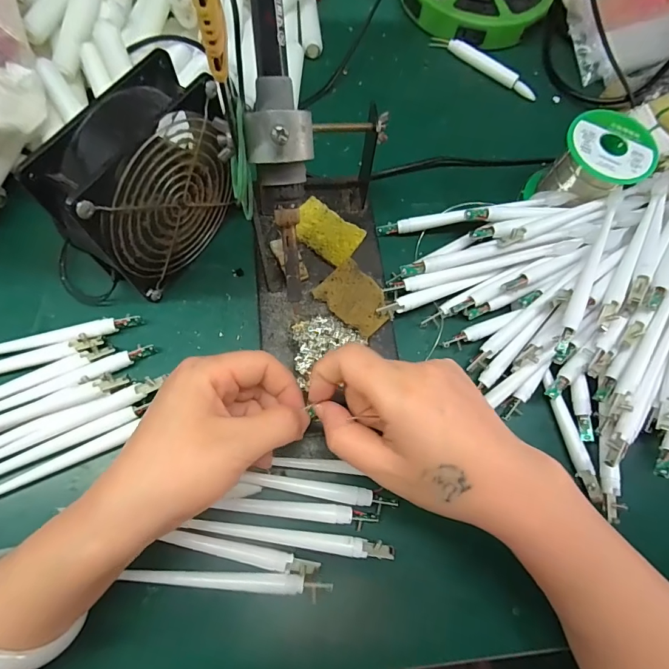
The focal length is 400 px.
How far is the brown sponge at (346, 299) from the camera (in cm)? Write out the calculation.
Opposite edges: (329, 274), (382, 326)
True size ≈ 5.5 cm
Apparent size = √((382 - 329)² + (326 - 274)²) = 74 px
Distance from the camera = focal length · true size / apparent size = 400 · 5.5 / 74 = 29.7 cm
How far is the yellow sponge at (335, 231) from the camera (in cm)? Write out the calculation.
Opposite edges: (299, 207), (359, 246)
True size ≈ 5.8 cm
Apparent size = √((359 - 299)² + (246 - 207)²) = 72 px
Distance from the camera = focal length · true size / apparent size = 400 · 5.8 / 72 = 32.2 cm
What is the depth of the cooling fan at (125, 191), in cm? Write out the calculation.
Opposite edges: (62, 237), (217, 100)
True size ≈ 14.0 cm
Apparent size = √((217 - 62)² + (237 - 100)²) = 207 px
Distance from the camera = focal length · true size / apparent size = 400 · 14.0 / 207 = 27.1 cm
